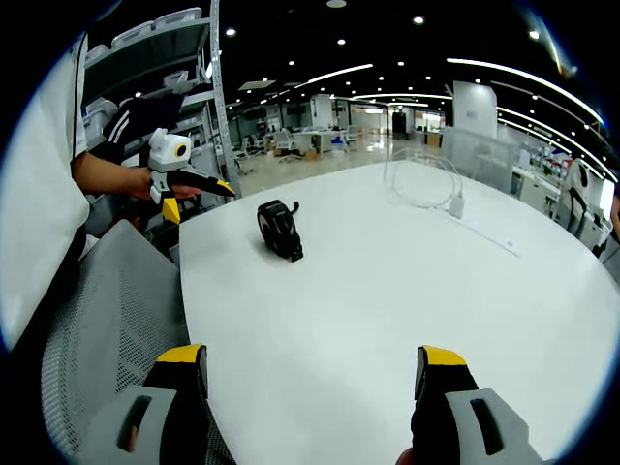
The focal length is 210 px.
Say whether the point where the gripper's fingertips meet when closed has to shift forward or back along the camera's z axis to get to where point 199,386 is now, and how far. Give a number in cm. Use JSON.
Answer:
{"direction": "back", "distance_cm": 6.0}

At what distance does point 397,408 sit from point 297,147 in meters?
4.956

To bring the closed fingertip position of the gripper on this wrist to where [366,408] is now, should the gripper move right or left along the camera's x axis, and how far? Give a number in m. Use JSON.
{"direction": "right", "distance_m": 0.046}

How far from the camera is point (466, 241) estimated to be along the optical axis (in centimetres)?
33.7

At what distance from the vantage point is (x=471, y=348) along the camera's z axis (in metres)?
0.167

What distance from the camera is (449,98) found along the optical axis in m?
3.722

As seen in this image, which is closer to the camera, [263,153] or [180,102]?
[180,102]

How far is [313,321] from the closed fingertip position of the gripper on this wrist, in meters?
0.116

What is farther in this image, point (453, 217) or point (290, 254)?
point (453, 217)

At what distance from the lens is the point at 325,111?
489.8 centimetres

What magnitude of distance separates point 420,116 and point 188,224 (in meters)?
6.498

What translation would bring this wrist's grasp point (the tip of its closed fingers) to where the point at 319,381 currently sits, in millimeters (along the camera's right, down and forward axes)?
(2, 73, 48)

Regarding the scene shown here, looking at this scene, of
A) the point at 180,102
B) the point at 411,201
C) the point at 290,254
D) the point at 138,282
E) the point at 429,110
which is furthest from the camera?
the point at 429,110

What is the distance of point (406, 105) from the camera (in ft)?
14.846

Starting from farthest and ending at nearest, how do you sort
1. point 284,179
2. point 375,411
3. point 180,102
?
point 284,179 → point 180,102 → point 375,411

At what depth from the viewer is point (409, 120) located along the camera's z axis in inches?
185.44

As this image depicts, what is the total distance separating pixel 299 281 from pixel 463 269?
0.896 ft

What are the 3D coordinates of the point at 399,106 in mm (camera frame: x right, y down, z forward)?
(2547, -4151, 4598)

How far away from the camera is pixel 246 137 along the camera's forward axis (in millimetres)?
4776

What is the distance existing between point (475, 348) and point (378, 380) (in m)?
0.129

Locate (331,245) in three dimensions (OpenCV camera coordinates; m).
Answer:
(0.033, -0.002, 0.366)

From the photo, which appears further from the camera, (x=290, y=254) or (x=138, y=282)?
(x=290, y=254)

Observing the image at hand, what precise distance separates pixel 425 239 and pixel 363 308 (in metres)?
0.211

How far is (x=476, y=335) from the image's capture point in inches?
7.01

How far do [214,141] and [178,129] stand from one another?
1.068 meters

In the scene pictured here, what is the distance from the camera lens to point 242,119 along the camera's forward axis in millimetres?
4674

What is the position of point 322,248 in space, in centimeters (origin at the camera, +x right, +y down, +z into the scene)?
(1.6, 0.3, 36.2)
